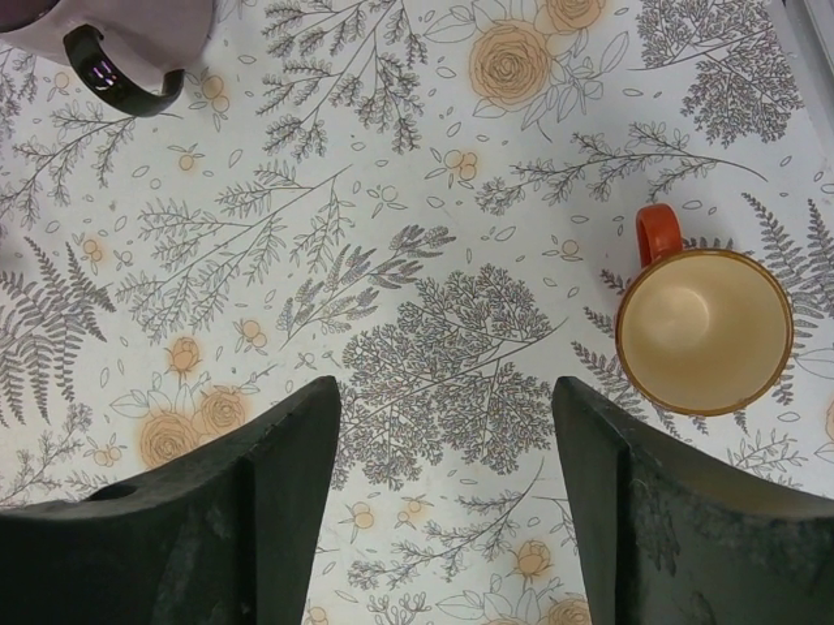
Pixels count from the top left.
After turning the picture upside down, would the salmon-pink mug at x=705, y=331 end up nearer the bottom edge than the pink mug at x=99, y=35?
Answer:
No
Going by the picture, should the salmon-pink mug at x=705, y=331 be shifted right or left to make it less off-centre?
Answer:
Left
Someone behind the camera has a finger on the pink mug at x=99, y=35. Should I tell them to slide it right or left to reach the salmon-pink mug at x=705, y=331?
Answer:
Right
